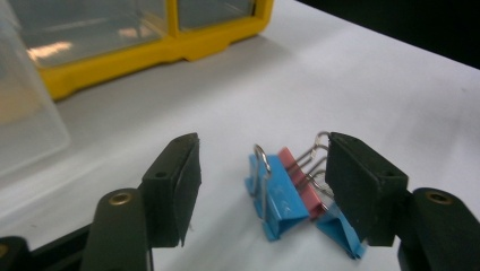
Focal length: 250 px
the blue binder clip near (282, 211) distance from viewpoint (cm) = 12
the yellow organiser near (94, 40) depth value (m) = 0.19
